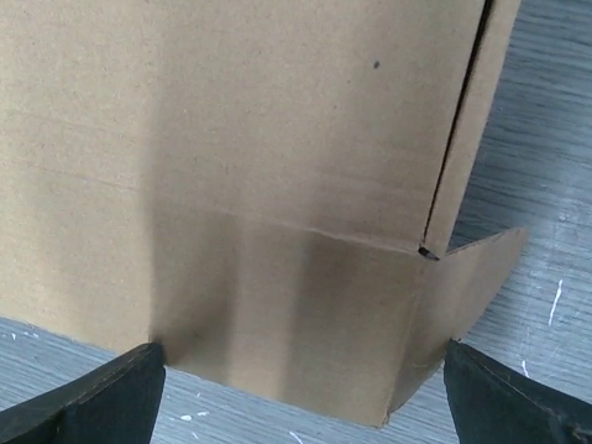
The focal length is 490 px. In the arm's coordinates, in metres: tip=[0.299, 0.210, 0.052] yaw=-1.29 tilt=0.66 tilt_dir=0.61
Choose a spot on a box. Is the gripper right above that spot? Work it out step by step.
Box: pixel (223, 175)
Going straight down, the gripper lands at: (299, 350)
Gap right in the picture ~ -0.010 m
Gap up in the picture ~ 0.053 m
Picture right, in the arm's axes = (cos(yaw), sin(yaw)) = (cos(-1.29), sin(-1.29)) = (0.277, -0.961)
Picture up, in the arm's axes = (-sin(yaw), cos(yaw)) = (0.961, 0.277)
Move = gap right * picture right + gap up * picture up = -0.010 * (0.277, -0.961) + 0.053 * (0.961, 0.277) = (0.048, 0.024) m
Target = tip + move = (0.299, 0.210) + (0.048, 0.024) = (0.347, 0.234) m
Length of the move = sqrt(0.048**2 + 0.024**2) = 0.054 m
Lined up (within 0.02 m)? 0.054 >= 0.02, so no
